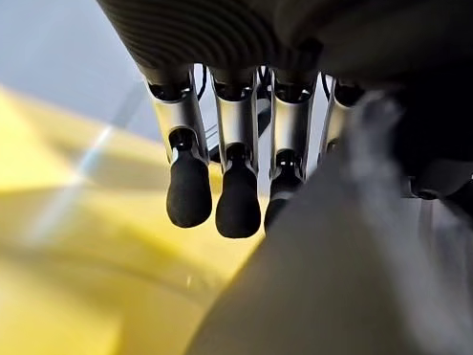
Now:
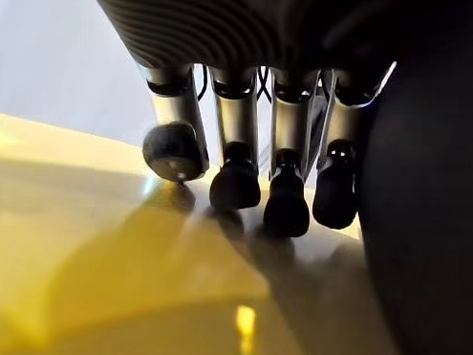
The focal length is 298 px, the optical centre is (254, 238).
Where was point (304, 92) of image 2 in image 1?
on the gripper
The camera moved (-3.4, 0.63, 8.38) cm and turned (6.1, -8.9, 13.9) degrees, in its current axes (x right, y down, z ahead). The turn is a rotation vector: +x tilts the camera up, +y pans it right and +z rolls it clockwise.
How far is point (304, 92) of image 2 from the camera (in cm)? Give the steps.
In image 1: it moves with the camera, so can't triangulate
Depth by eye ~ 9.6 cm
